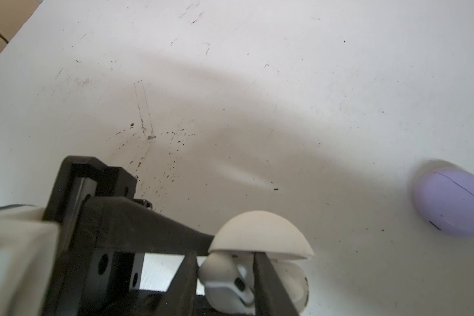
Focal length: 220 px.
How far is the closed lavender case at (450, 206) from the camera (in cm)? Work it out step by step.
True size ≈ 5.0 cm
Edges: (439, 229), (468, 172)
Size in the image = sqrt((468 - 439)^2 + (229 - 172)^2) = 64 px
Distance from the camera = focal length * true size / size in the image = 220 * 5.0 / 64 = 17.2 cm
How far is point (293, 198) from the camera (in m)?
0.207
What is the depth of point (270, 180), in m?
0.217
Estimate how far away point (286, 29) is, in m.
0.277
